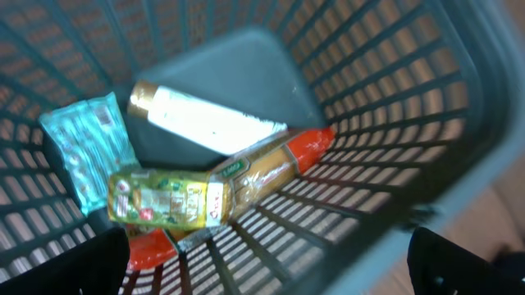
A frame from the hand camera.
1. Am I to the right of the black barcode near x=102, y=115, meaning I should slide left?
yes
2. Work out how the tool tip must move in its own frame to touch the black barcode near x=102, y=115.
The fingertips will meet the black barcode near x=102, y=115 after a gripper-frame move of 19.4 cm left, 3.2 cm down and 23.3 cm forward.
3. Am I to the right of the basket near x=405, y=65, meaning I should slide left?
no
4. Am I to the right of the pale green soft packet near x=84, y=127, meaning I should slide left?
yes
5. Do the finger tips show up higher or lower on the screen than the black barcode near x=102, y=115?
In the picture, the finger tips appear lower than the black barcode near x=102, y=115.
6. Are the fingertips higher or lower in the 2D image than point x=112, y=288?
In the 2D image, the fingertips appear higher than point x=112, y=288.
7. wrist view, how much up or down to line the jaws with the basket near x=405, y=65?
3.0 cm up relative to the gripper axis.
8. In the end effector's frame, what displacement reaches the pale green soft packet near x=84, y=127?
Move 21.0 cm left, 4.2 cm down and 21.8 cm forward.
